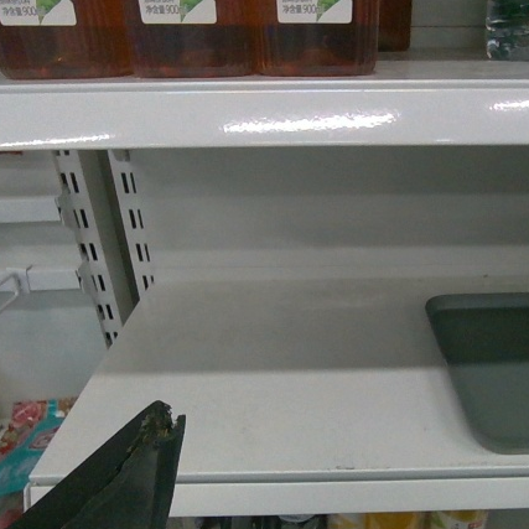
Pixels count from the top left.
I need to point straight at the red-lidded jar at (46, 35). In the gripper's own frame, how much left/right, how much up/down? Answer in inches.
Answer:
left: 6.5 in and up: 2.2 in
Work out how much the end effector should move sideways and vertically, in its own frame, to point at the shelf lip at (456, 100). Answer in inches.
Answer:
right: 2.0 in and up: 1.2 in
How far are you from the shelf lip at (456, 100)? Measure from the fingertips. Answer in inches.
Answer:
7.7 in
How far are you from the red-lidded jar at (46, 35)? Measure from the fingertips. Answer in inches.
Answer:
11.4 in
